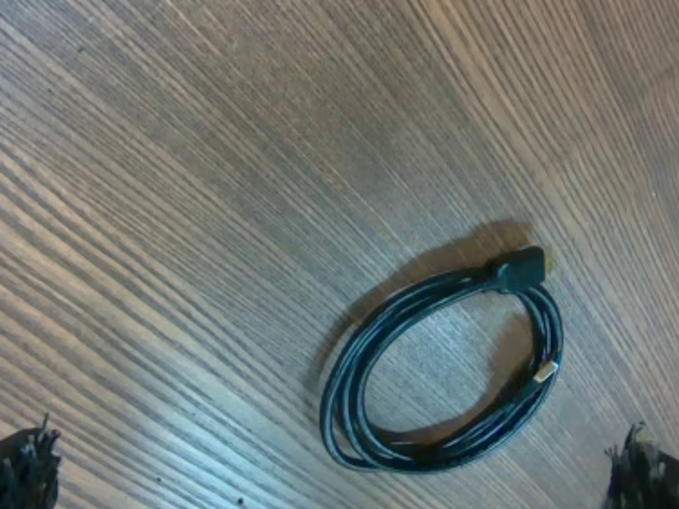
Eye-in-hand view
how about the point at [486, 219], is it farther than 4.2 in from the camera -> Yes
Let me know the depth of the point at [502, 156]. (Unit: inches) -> About 8.8 in
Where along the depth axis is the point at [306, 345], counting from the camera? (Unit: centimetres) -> About 24.4 cm
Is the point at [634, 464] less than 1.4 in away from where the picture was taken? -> No
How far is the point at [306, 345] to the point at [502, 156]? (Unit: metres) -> About 0.109 m
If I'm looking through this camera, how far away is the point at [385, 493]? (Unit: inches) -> About 12.2 in
